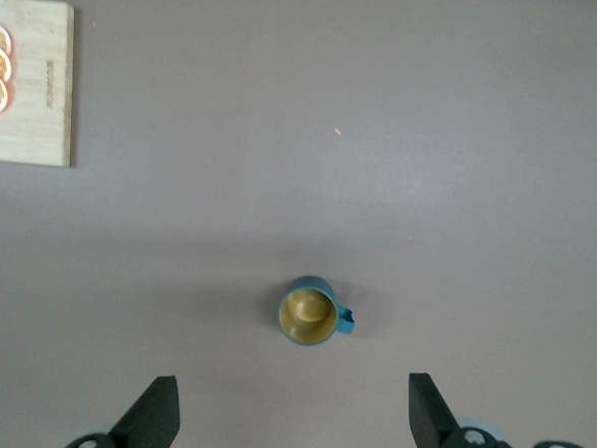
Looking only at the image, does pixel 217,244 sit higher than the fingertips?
Yes.
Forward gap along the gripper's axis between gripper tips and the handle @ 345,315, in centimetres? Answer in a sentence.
Along where the gripper points, the separation between its tips and the handle @ 345,315 is 38.7 cm.
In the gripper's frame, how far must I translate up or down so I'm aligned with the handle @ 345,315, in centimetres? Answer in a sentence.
The gripper's vertical error to the handle @ 345,315, expressed in its own frame, is 9.5 cm down.
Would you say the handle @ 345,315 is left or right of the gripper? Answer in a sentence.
To line up with the handle @ 345,315, the gripper must shift right.
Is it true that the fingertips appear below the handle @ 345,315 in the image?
Yes.
